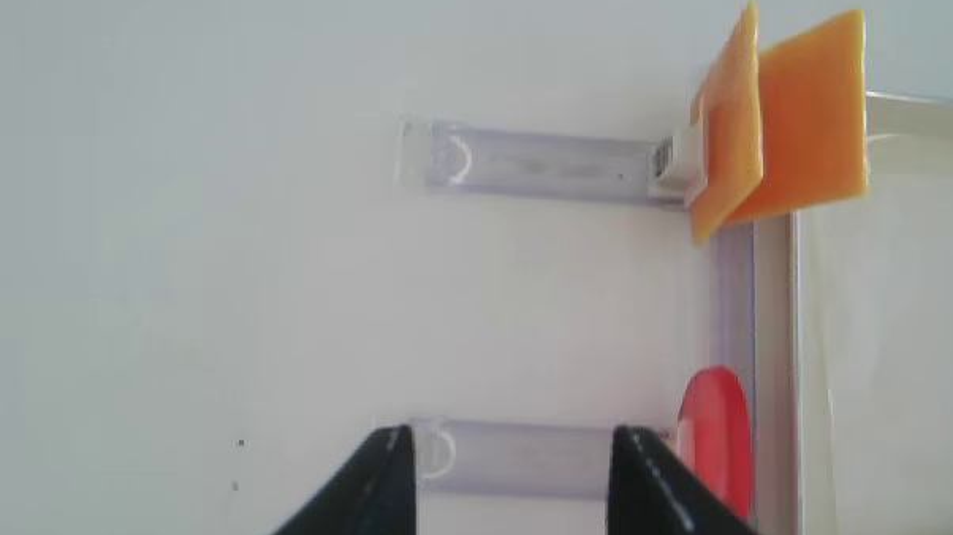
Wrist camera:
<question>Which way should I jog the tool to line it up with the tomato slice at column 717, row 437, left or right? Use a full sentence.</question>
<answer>Relative to my fingers, the tomato slice at column 717, row 437 is on my right.</answer>
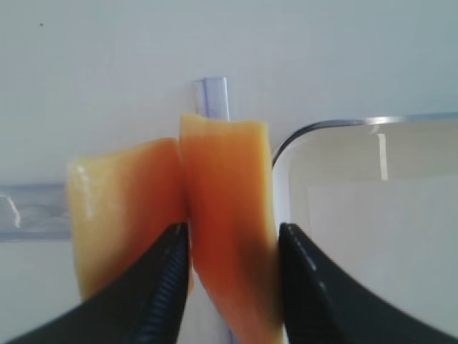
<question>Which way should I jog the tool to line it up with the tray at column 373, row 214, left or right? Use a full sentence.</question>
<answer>Relative to my fingers, the tray at column 373, row 214 is on my right.</answer>
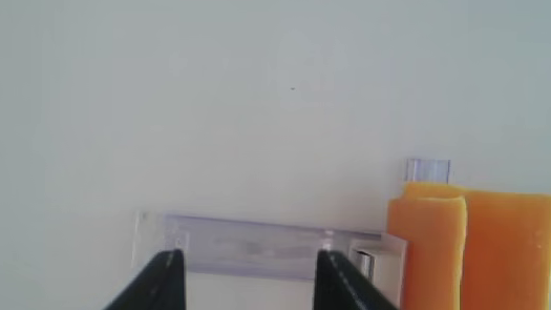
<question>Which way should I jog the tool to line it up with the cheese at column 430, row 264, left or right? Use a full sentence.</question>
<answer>Relative to my fingers, the cheese at column 430, row 264 is on my right.</answer>
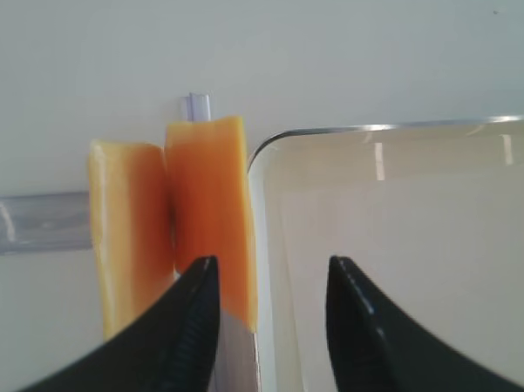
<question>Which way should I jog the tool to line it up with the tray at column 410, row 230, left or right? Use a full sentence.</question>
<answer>Relative to my fingers, the tray at column 410, row 230 is on my right.</answer>
